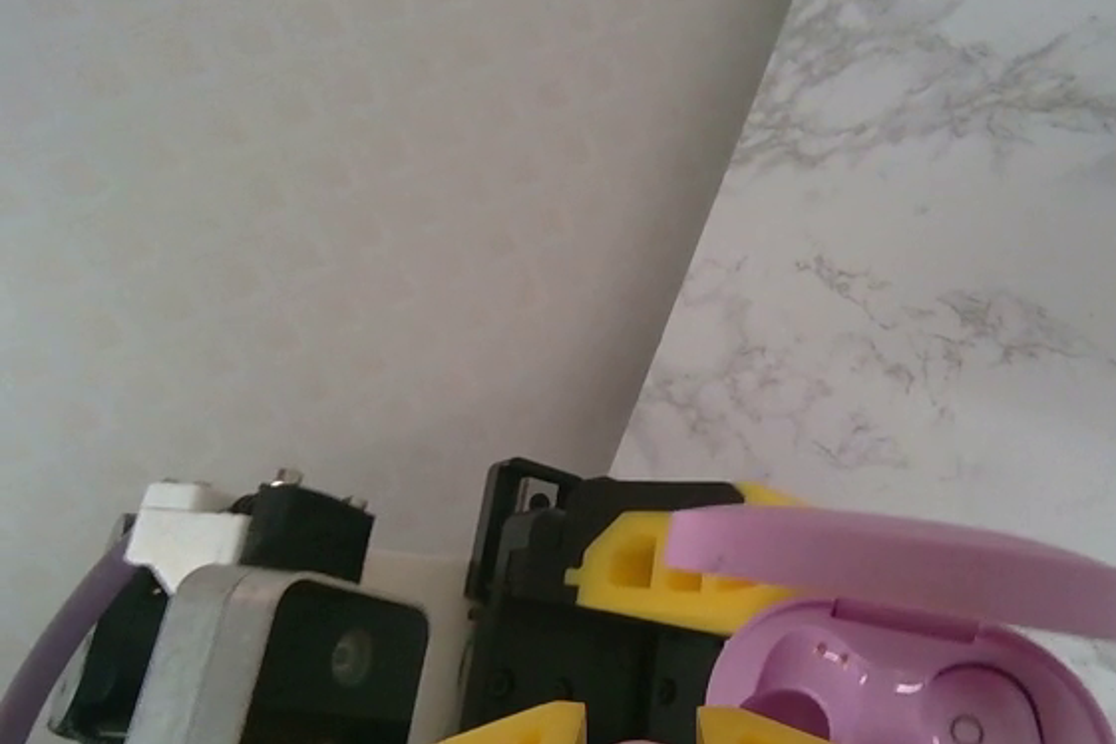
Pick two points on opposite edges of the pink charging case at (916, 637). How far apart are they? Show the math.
Physical span ≈ 6.2 cm
Edge pixels: (668, 528), (1107, 722)
Apparent span = √((1107 − 668)² + (722 − 528)²) = 480 px
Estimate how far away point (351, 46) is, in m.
0.584
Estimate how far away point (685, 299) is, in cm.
70.3
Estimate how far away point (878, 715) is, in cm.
11.2
